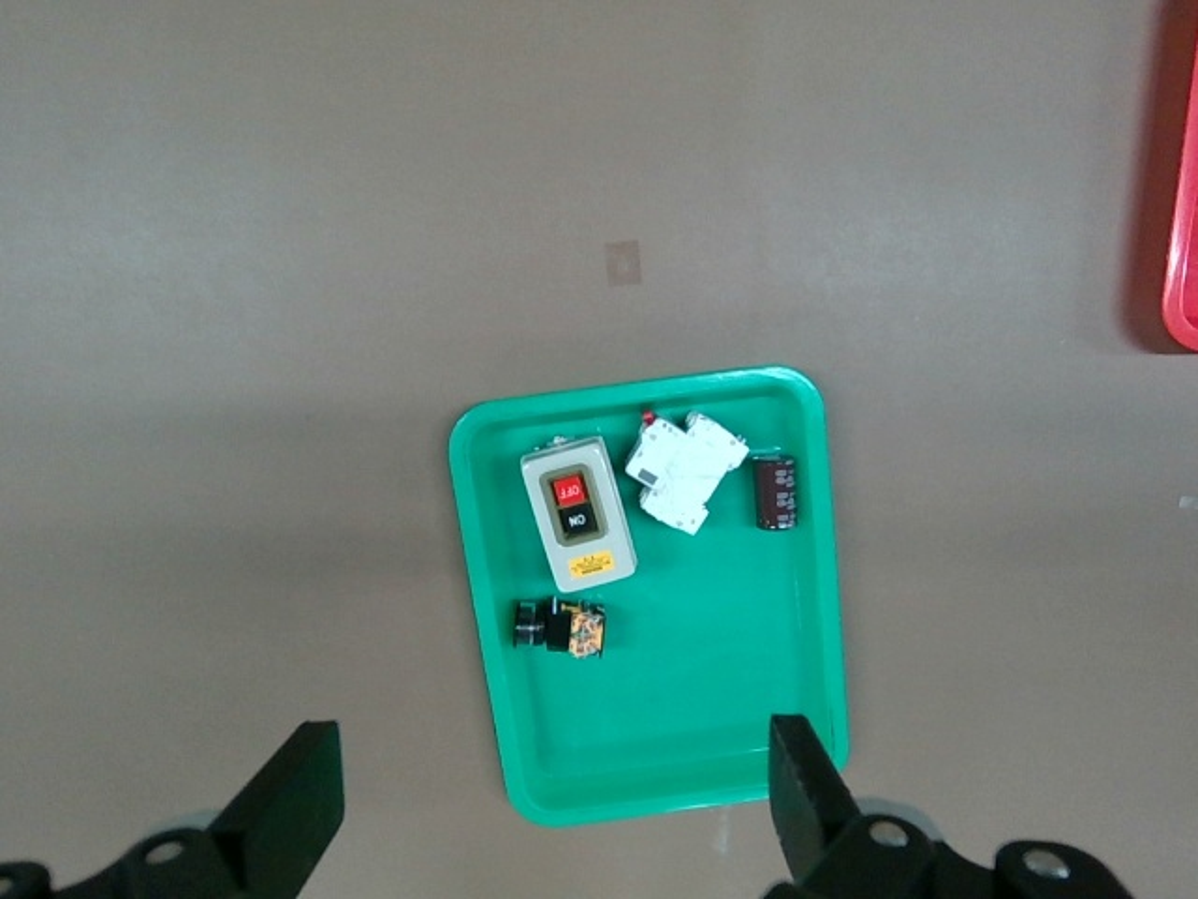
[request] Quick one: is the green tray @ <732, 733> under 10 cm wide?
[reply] no
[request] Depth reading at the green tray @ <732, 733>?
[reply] 57.7 cm
